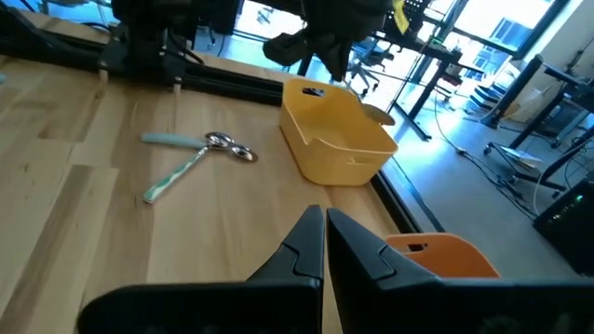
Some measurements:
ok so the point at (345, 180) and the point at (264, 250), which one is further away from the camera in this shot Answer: the point at (345, 180)
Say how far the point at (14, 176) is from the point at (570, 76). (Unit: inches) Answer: 142.5 in
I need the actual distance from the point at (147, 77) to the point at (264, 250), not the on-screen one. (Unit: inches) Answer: 14.0 in
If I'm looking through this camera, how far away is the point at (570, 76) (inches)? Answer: 101.8 in
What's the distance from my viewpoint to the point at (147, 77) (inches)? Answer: 19.4 in
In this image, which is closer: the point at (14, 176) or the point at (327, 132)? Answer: the point at (14, 176)
